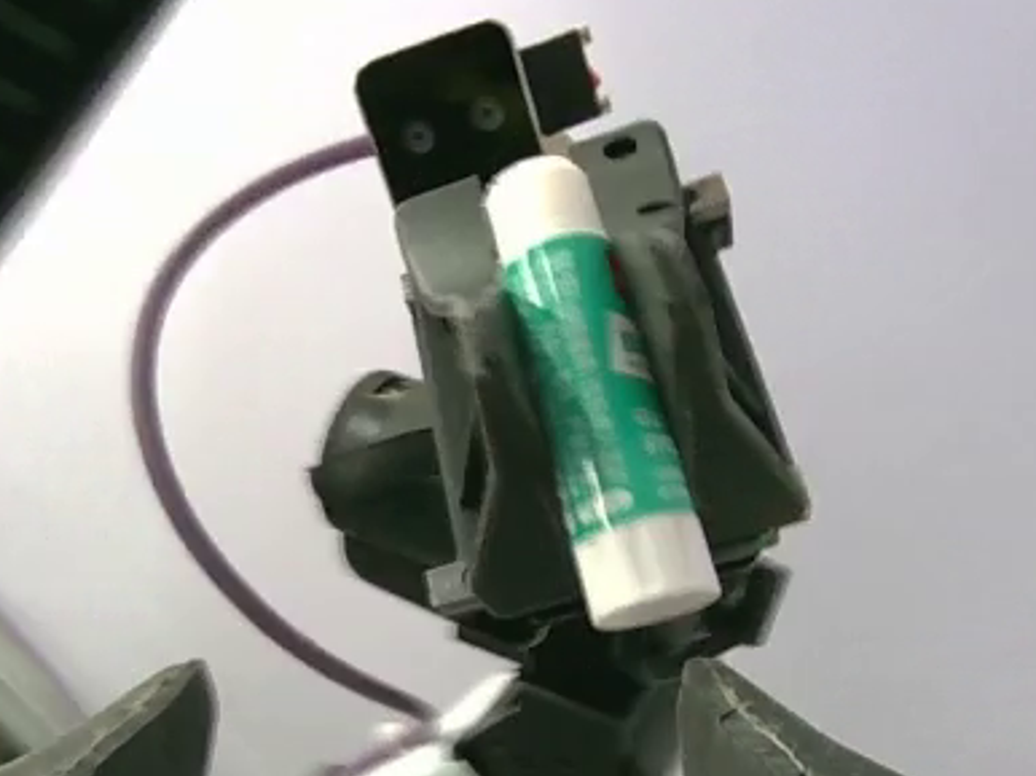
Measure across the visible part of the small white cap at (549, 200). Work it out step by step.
True span ≈ 1.7 cm
Edges: (488, 218), (591, 189)
Apparent span = √((591 - 488)² + (218 - 189)²) = 107 px
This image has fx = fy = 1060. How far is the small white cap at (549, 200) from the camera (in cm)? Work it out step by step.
Depth = focal length · true span / apparent span = 1060 · 1.7 / 107 = 16.8 cm
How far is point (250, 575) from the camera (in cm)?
78.6
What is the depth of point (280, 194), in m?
0.735
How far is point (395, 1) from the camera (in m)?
0.711
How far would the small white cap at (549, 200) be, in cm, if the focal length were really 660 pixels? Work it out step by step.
Depth = focal length · true span / apparent span = 660 · 1.7 / 107 = 10.5 cm
